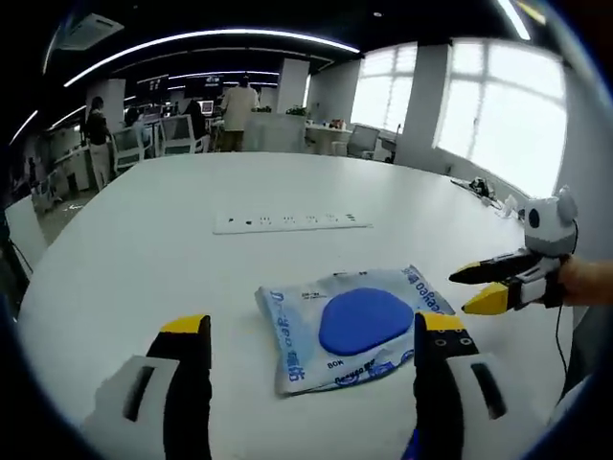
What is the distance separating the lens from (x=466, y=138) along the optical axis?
1.75 m

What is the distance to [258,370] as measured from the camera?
0.460 feet

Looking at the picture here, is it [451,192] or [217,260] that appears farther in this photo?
[451,192]

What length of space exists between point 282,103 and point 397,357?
5841 millimetres

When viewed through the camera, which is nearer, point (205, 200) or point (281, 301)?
point (281, 301)

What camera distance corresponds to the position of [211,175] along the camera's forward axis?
20.14 inches

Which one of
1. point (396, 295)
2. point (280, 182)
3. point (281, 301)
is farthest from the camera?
point (280, 182)

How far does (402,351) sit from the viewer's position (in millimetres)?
153

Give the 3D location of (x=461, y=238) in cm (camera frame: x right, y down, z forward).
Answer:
(37.5, 2.6, 41.2)

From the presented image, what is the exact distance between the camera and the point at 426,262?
1.019 feet

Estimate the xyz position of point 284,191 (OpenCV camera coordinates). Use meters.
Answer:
(-0.067, -0.088, 0.472)

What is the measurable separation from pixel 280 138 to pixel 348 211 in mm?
1187

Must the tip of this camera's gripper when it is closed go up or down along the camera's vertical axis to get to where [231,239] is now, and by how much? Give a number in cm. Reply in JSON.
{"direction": "up", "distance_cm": 3.4}

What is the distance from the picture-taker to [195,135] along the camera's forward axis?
193.3 centimetres

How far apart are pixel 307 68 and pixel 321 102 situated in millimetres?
1205

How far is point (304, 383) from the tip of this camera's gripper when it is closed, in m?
0.08

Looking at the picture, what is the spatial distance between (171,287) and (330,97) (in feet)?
19.71

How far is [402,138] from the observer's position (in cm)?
275.1

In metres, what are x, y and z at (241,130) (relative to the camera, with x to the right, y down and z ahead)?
(-0.890, -1.215, 2.210)

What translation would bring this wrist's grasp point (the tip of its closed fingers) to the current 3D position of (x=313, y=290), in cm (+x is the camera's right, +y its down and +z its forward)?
(0.3, 1.8, 8.8)

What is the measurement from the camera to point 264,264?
257 millimetres

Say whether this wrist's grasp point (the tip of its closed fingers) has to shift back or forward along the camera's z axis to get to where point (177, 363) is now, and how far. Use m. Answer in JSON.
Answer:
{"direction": "back", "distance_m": 0.070}

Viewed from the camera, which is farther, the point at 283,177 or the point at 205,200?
the point at 283,177

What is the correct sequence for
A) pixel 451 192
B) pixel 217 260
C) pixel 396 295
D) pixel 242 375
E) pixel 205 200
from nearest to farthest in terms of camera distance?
pixel 242 375 → pixel 396 295 → pixel 217 260 → pixel 205 200 → pixel 451 192

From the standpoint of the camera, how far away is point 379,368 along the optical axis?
141 mm

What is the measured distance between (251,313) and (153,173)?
61.4cm

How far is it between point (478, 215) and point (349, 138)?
2646 mm
